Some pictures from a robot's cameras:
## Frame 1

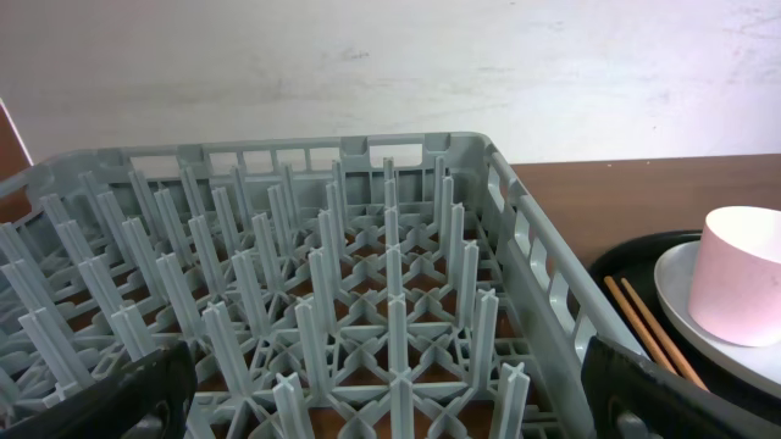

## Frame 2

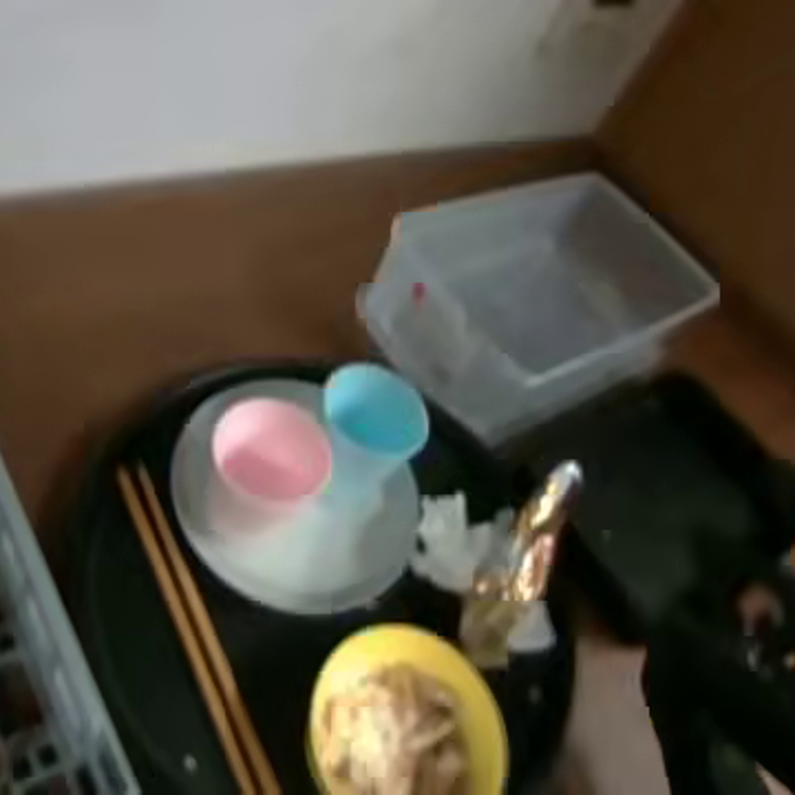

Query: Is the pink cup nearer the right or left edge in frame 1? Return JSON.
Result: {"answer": "right"}
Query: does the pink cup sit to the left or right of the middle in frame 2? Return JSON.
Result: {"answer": "left"}
